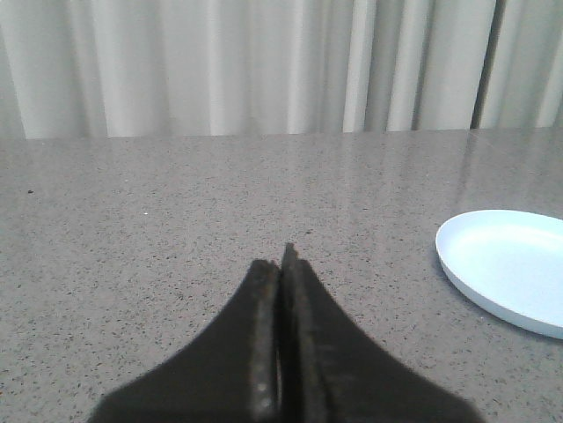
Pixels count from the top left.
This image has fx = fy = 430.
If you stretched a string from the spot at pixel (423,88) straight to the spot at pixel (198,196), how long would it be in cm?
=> 49.3 cm
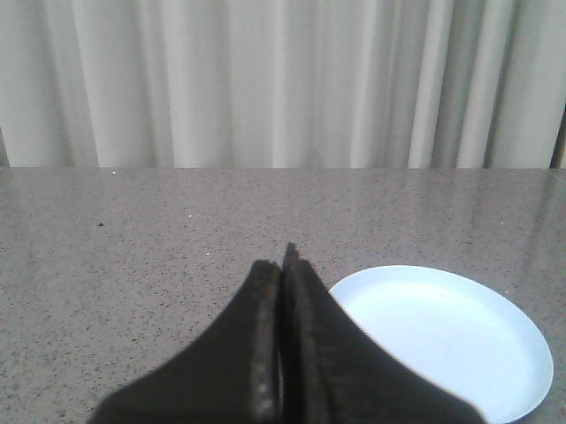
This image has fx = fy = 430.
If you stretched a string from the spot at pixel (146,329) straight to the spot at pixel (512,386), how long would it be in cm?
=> 30.7 cm
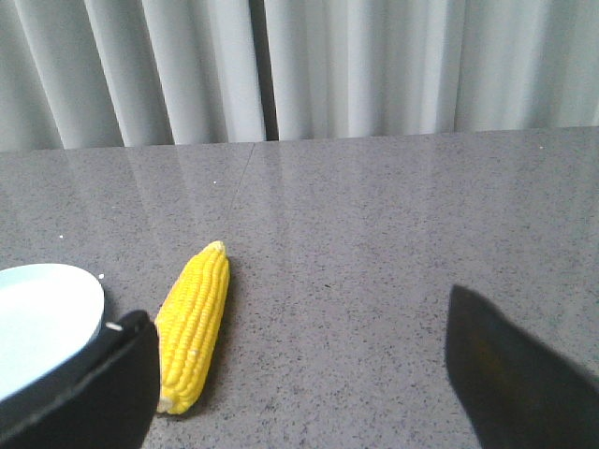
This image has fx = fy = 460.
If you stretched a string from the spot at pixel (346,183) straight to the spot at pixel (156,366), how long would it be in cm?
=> 50.8 cm
